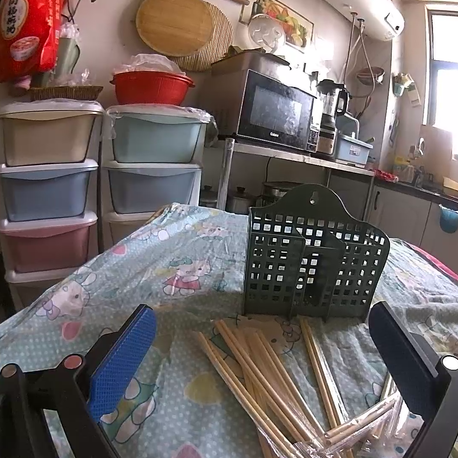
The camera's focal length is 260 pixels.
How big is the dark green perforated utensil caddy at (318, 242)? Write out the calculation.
Physical span ≈ 17.2 cm
Edge pixels: (313, 316), (322, 186)
Apparent span = √((322 − 313)² + (316 − 186)²) = 130 px
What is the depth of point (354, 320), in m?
0.320
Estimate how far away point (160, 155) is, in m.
0.741
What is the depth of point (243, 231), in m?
0.620
